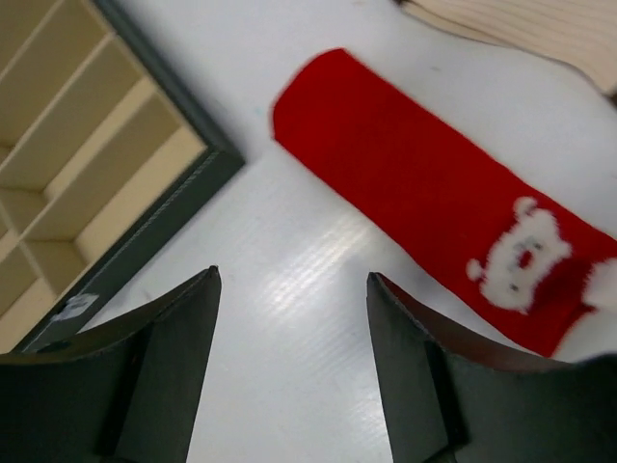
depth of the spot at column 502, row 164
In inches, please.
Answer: 9.3
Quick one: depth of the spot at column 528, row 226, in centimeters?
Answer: 22.5
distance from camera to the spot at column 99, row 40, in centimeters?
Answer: 31.9
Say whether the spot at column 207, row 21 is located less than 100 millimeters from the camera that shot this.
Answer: nope
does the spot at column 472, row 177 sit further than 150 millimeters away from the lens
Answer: yep
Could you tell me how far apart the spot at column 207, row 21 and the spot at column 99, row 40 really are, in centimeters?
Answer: 10.0
